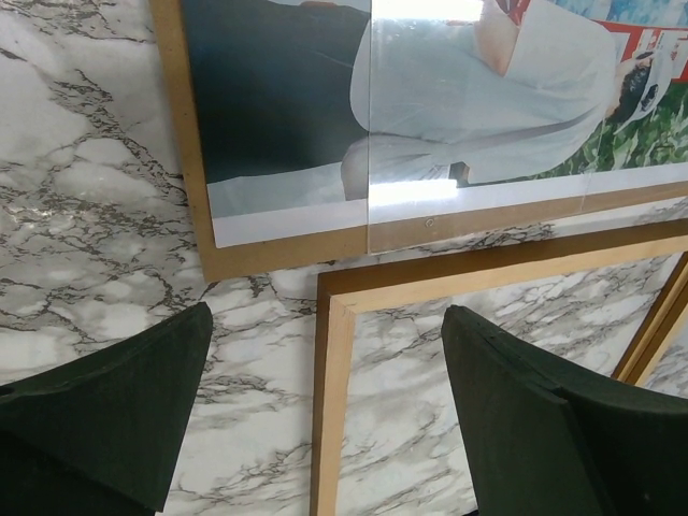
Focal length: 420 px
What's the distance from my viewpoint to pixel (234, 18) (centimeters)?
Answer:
It's about 14 centimeters away.
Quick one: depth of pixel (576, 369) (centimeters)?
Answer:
About 9 centimeters from the camera.
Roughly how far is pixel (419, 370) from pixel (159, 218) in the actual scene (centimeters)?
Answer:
They're about 20 centimeters apart.
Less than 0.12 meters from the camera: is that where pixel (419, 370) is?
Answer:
No.
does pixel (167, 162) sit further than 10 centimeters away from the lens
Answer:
Yes.
